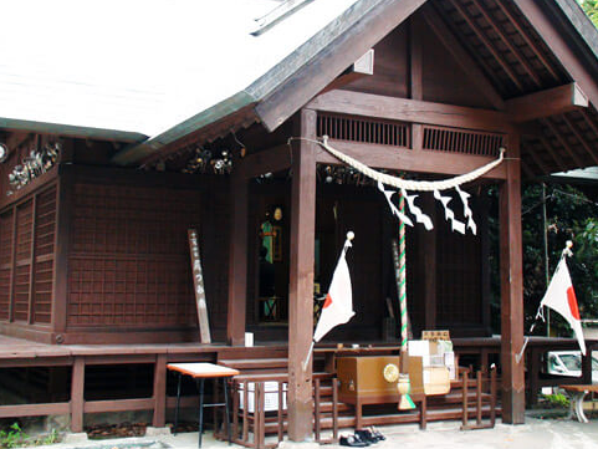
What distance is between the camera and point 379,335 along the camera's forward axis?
37.5ft

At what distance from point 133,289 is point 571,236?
9284 millimetres

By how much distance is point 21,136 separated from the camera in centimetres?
1217

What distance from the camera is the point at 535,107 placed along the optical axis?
9.05 meters

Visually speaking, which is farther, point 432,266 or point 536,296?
point 536,296

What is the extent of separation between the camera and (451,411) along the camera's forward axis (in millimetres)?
9054

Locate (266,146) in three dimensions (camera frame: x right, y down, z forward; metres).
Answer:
(-0.38, -0.92, 8.98)

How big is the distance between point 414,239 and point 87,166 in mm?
5043

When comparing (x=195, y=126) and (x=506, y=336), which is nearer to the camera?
(x=195, y=126)

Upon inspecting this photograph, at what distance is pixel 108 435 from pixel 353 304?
13.1 ft

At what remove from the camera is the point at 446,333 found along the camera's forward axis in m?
8.92

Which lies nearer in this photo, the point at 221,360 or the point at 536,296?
the point at 221,360

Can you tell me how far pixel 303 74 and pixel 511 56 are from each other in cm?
302

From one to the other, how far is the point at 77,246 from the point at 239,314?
229cm

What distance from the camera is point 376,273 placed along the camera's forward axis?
11.5 metres

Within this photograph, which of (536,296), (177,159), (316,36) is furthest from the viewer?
(536,296)

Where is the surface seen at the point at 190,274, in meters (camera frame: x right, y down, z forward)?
(-1.45, 0.67, 10.36)

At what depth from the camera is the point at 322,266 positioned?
11.5 meters

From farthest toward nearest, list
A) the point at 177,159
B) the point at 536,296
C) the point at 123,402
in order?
the point at 536,296 → the point at 177,159 → the point at 123,402

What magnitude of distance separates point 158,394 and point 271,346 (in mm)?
1477

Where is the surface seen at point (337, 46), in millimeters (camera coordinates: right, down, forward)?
(380, -1755, 7502)

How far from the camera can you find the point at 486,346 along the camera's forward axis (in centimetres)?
1090

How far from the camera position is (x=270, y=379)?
7.86 m
